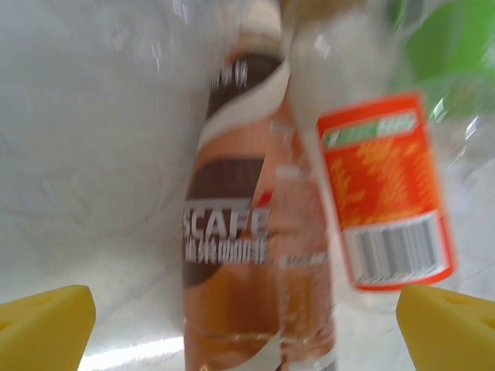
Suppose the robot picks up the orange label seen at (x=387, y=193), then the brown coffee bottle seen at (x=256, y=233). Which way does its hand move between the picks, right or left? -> Left.
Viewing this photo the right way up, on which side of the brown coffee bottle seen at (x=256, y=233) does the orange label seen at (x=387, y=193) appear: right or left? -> Right.
